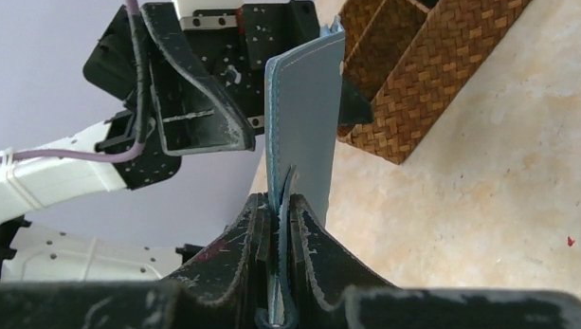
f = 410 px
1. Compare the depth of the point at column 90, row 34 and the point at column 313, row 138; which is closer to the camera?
the point at column 313, row 138
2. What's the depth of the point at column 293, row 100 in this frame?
139 mm
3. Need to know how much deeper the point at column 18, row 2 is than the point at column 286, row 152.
559 mm
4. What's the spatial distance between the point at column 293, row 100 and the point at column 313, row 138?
36 mm
